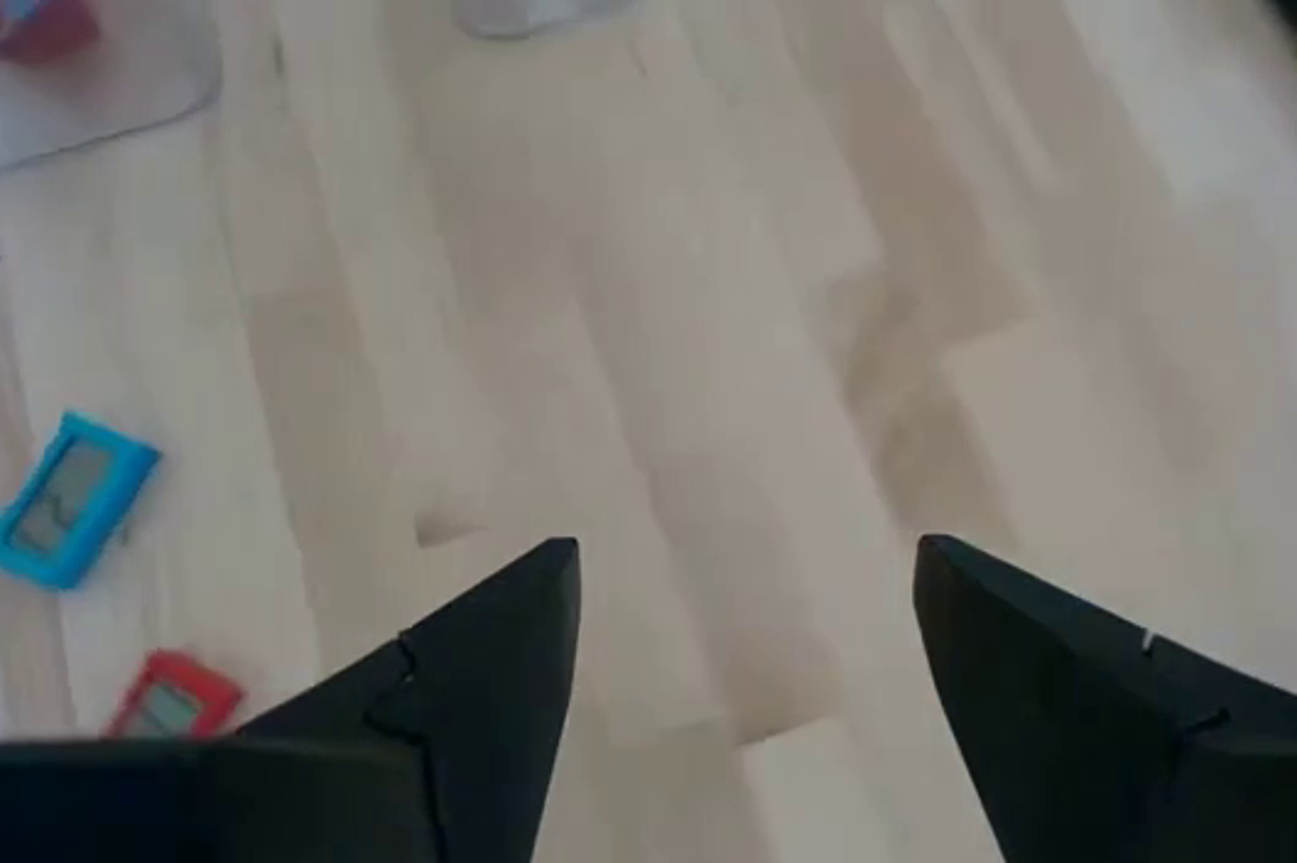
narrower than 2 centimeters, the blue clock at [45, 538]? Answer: Nope
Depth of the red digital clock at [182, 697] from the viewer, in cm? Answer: 29.5
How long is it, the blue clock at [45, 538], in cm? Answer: 6.3
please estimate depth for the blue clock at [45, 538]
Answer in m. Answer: 0.309
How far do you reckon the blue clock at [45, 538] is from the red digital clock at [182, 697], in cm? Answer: 8.7
